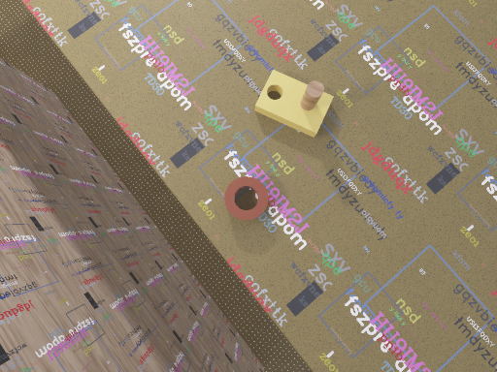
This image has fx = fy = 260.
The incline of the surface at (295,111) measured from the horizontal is 0°.
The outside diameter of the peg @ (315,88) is 0.022 m.
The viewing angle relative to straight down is 7°.
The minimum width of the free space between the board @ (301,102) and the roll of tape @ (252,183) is 0.092 m.
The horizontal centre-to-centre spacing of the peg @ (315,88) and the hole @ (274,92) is 0.048 m.
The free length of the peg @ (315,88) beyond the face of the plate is 0.040 m.
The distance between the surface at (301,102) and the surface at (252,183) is 0.128 m.
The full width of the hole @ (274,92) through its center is 0.022 m.
